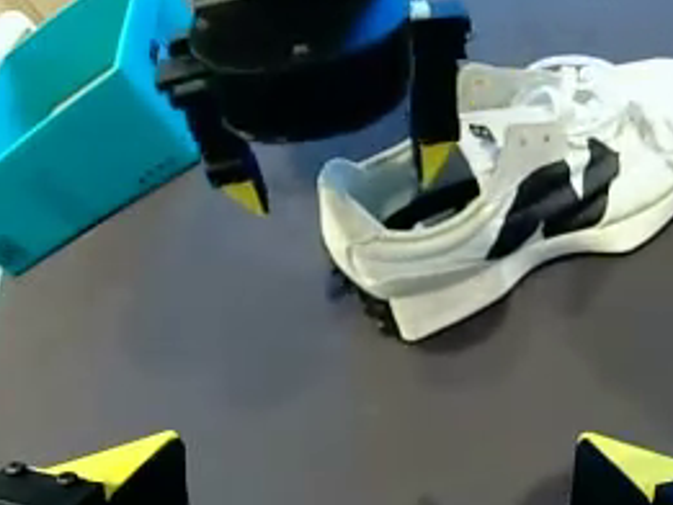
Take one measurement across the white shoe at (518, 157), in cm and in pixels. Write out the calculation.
Physical size ≈ 12.6 cm
Edge pixels: (480, 66), (560, 256)
Apparent size = √((560 − 480)² + (256 − 66)²) = 206 px
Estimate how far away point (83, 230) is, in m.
0.55
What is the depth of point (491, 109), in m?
0.31
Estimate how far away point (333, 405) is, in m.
0.34
